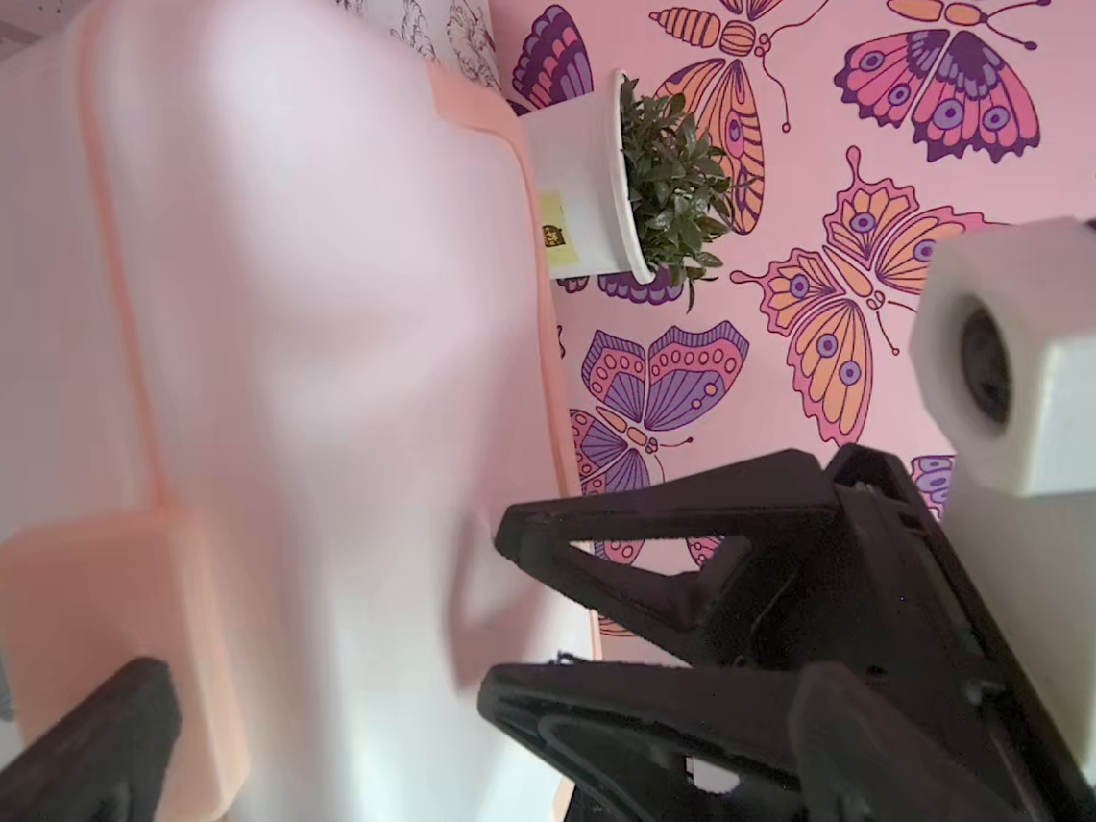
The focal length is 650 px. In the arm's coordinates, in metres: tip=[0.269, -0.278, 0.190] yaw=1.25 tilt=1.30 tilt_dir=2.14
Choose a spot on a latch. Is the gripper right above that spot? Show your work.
Latch: at (98, 646)
Spot straight below the gripper: (324, 689)
Error right in the image ≈ -0.026 m
Error up in the image ≈ 0.007 m
Image right, in the arm's axes = (cos(yaw), sin(yaw)) = (cos(1.25), sin(1.25)) = (0.315, 0.949)
Image up, in the arm's axes = (-sin(yaw), cos(yaw)) = (-0.949, 0.315)
Move = error right × image right + error up × image up = -0.026 × (0.315, 0.949) + 0.007 × (-0.949, 0.315) = (-0.015, -0.022) m
New position = tip + move = (0.269, -0.278) + (-0.015, -0.022) = (0.254, -0.300) m
Length of the move = √((-0.015)² + (-0.022)²) = 0.027 m
Lined up (within 0.02 m)? 0.027 ≥ 0.02, so no
